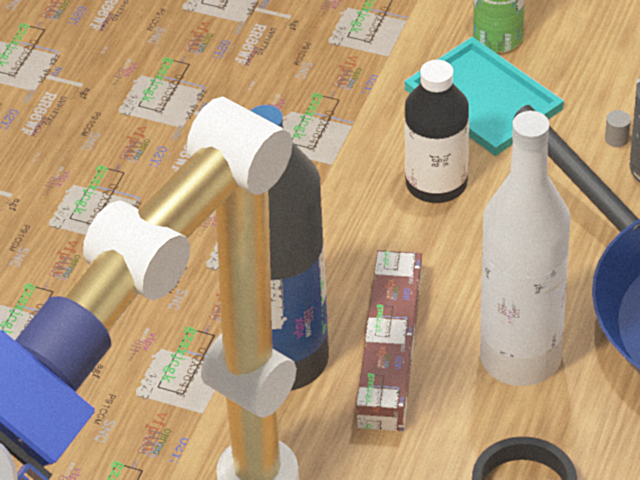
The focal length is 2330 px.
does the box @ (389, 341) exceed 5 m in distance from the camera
No.
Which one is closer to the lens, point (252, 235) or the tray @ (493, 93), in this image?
Point (252, 235).
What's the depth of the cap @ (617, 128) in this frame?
2.33 m.
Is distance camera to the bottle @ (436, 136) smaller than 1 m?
No.
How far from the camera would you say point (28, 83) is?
3.34 m.
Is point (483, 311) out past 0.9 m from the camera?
Yes.
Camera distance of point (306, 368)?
2.13 m.
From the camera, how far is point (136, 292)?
1.73 m.
